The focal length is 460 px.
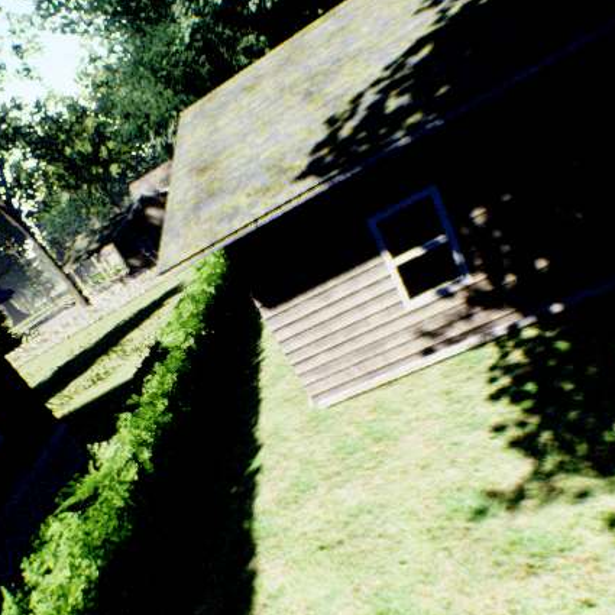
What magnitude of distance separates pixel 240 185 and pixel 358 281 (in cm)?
228

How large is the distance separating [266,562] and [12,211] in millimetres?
37656

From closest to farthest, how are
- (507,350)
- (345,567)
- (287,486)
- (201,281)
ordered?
1. (345,567)
2. (287,486)
3. (507,350)
4. (201,281)

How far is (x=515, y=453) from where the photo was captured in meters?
5.44

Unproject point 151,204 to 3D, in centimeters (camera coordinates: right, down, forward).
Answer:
(-1455, -925, 4291)

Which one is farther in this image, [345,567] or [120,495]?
[120,495]

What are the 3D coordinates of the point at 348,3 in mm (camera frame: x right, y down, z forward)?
(752, -6180, 10617)

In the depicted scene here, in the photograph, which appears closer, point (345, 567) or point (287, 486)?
point (345, 567)

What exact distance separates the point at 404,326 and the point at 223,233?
3.40 metres

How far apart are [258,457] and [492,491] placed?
397 centimetres

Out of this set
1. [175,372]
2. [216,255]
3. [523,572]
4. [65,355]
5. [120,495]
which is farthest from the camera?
[65,355]

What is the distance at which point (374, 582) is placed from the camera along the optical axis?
4.65 metres

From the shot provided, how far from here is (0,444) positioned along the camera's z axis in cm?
894

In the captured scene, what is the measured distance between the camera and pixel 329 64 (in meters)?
8.47

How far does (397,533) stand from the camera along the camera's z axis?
510 cm

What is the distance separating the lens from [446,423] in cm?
644

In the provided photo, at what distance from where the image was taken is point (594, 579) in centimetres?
386

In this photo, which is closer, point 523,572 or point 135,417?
point 523,572

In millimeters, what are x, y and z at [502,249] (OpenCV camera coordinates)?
(2818, -787, 7295)

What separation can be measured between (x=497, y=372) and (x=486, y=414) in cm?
93

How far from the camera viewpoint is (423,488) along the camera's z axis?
218 inches

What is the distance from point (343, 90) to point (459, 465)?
5473 mm

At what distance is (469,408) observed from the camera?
6.51 m
